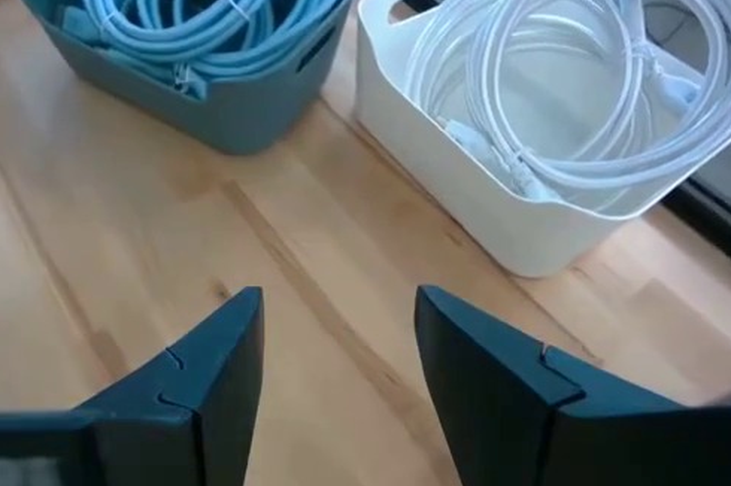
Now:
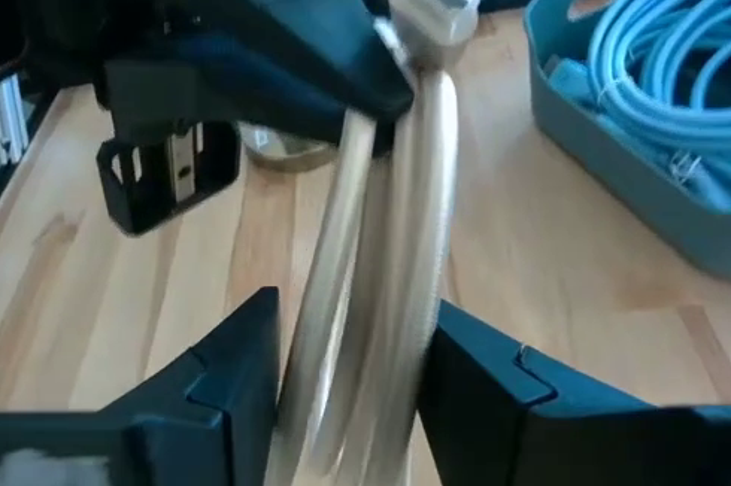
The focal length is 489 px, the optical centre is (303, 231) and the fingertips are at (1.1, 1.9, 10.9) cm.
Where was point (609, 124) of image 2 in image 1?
[120, 56]
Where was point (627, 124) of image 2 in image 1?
[131, 52]
